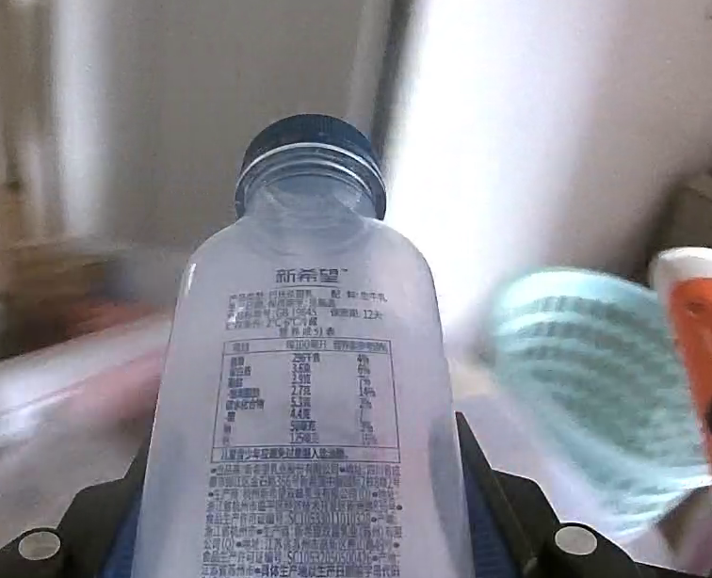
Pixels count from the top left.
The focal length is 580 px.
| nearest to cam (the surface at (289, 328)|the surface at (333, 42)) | The surface at (289, 328). |
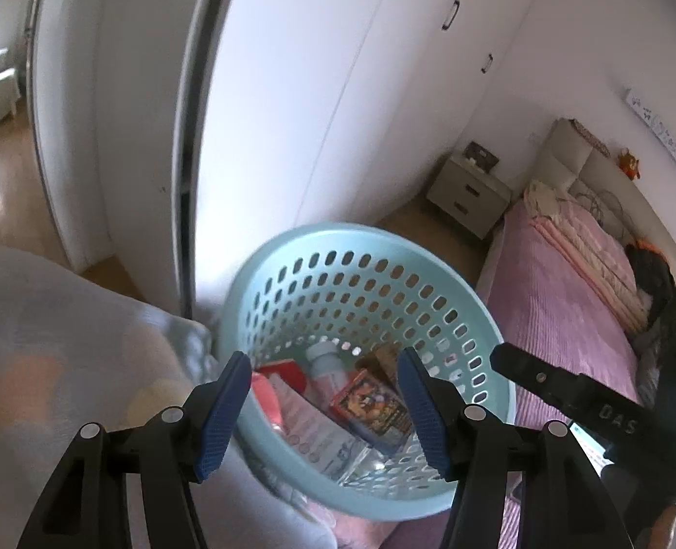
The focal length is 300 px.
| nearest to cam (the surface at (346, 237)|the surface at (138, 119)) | The surface at (346, 237). |
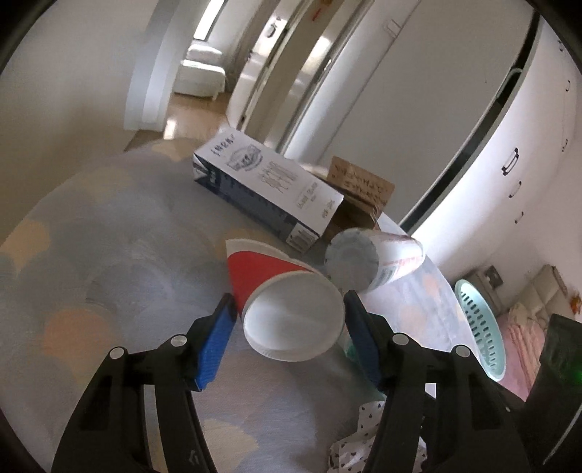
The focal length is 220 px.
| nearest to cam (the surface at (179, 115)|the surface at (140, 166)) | The surface at (140, 166). |
